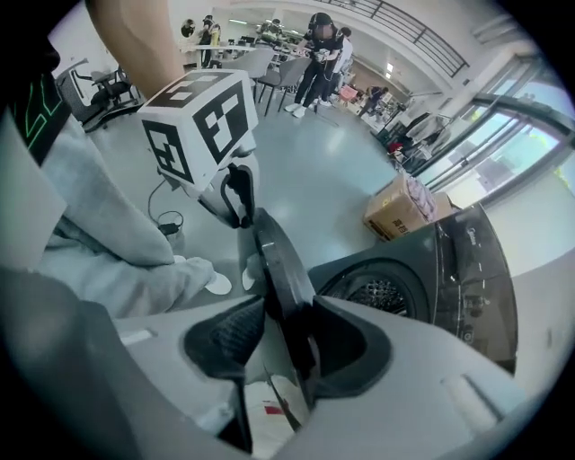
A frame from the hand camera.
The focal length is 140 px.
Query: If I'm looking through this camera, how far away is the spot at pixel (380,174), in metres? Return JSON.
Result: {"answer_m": 1.838}
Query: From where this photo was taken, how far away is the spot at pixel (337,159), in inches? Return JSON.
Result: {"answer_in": 59.9}
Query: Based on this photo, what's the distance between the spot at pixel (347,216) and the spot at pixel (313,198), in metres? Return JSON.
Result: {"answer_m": 0.363}
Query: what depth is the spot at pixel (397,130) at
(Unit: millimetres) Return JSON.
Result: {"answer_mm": 2533}
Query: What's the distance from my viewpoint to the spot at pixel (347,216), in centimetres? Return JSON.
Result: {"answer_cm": 116.8}
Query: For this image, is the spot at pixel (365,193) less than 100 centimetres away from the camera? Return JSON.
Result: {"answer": false}
